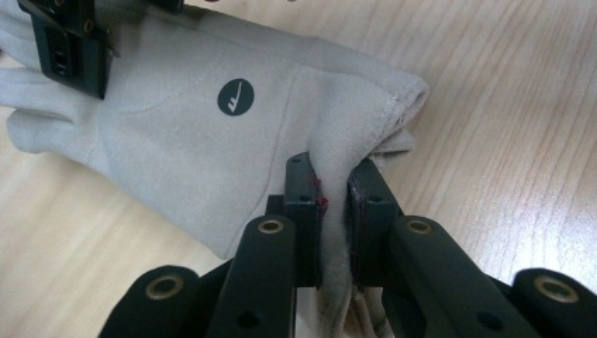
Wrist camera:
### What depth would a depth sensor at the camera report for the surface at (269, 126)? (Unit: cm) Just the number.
12.9

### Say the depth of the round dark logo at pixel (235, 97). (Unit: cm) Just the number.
14.4

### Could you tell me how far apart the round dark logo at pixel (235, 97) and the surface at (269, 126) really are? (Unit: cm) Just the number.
2.7

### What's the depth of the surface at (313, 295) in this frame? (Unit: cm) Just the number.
9.0

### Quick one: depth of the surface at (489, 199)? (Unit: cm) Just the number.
12.4

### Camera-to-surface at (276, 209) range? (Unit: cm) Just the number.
8.6

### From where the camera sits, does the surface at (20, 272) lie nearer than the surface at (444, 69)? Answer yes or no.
no

